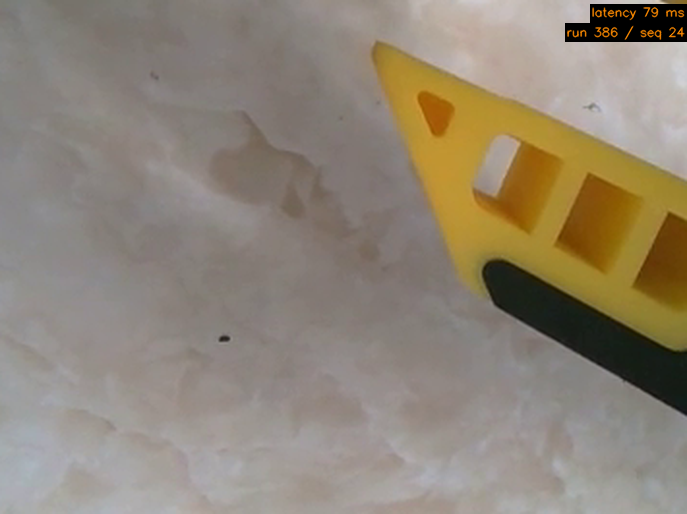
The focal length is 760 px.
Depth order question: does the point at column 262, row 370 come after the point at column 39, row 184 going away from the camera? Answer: yes
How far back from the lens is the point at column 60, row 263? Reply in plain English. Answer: The camera is separated from the point at column 60, row 263 by 10 inches.
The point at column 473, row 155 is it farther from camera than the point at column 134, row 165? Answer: no
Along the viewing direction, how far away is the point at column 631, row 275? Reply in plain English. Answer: Along the camera's viewing axis, the point at column 631, row 275 is 4 inches out.
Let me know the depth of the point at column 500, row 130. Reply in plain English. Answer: Seen from the camera, the point at column 500, row 130 lies at a depth of 4 inches.
